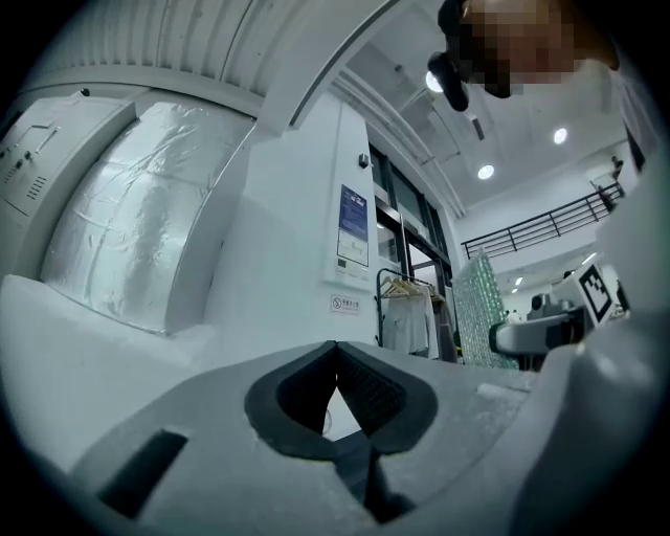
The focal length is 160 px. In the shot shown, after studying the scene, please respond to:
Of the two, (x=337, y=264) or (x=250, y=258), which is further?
(x=337, y=264)

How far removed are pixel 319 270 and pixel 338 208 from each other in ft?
1.668

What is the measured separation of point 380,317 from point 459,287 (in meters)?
1.023

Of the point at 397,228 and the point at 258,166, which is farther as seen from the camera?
the point at 397,228

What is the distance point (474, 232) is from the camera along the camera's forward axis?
4463 mm

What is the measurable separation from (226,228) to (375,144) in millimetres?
3537

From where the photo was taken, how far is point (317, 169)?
1.157m

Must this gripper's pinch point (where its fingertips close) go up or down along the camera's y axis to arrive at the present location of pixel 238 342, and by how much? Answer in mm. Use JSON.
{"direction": "down", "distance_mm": 279}

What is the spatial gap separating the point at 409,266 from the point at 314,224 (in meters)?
1.721

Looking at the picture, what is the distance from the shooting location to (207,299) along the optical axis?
1.773 ft

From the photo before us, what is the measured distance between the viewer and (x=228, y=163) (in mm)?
344

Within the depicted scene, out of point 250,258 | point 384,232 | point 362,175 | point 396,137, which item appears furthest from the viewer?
point 396,137

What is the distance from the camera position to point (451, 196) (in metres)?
4.208

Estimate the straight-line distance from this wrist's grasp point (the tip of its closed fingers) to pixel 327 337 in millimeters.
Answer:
833

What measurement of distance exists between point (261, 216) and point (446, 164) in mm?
5292

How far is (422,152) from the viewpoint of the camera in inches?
120.66

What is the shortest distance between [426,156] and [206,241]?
464.7cm

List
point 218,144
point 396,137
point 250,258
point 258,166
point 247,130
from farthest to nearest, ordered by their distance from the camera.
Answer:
point 396,137 → point 258,166 → point 250,258 → point 247,130 → point 218,144

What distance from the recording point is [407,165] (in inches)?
127.15

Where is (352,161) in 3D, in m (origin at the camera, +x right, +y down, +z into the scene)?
(0.173, -1.097, 1.485)

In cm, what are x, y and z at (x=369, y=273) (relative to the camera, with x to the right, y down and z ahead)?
(24.6, 6.0, 115.6)

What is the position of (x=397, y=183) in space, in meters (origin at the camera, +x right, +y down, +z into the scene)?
(1.408, -1.884, 3.257)

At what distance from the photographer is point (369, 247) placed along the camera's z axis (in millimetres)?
1236

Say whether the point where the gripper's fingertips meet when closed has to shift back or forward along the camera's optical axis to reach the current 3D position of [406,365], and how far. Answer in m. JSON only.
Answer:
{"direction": "back", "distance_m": 0.038}

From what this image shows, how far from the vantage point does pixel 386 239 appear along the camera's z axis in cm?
227.7

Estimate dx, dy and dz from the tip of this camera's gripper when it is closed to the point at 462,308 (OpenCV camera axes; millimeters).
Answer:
(143, -2, 46)

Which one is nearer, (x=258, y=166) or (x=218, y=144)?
(x=218, y=144)
